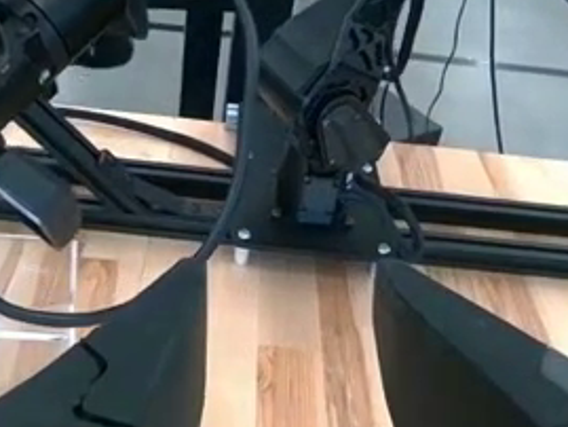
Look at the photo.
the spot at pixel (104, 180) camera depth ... 50.3 centimetres.
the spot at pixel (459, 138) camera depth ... 248.8 centimetres.
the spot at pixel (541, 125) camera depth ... 267.7 centimetres.
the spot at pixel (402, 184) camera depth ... 63.7 centimetres.
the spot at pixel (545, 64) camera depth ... 313.2 centimetres.
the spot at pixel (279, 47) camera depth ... 46.6 centimetres.
